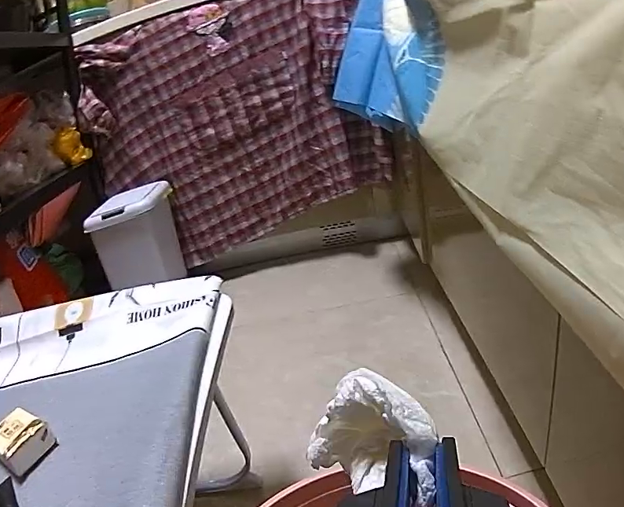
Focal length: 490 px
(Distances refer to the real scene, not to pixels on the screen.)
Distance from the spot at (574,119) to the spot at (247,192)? Approximately 1143 millimeters.
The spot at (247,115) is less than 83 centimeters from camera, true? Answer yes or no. No.
